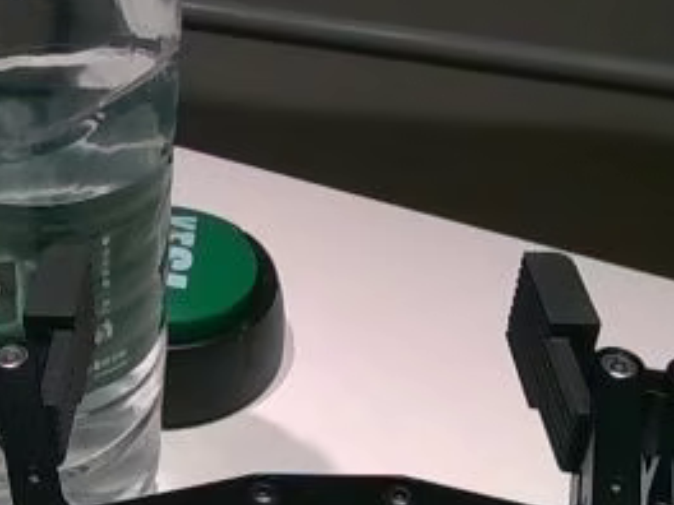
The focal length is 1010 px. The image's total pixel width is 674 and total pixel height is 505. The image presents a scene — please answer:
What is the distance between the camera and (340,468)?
307 mm

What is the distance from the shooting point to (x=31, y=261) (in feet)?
0.603

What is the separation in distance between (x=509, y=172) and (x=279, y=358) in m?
0.618

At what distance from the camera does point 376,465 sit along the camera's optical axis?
30.6 cm

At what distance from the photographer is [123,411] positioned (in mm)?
227

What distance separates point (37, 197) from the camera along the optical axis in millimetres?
176

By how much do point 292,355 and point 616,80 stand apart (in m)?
0.394

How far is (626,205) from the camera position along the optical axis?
2.989 ft

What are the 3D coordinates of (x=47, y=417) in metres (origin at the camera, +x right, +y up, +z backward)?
(-0.040, -0.023, -0.139)

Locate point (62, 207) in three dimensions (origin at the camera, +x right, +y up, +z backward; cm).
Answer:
(-5.0, 0.8, -18.0)

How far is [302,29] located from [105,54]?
49.2cm

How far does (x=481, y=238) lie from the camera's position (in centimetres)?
41.3

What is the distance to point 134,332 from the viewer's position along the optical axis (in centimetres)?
21.3

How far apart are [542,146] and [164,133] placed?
734 mm

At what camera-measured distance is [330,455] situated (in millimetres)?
307

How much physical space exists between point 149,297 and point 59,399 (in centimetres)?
7.0

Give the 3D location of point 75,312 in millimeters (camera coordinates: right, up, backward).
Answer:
(-41, -9, -155)
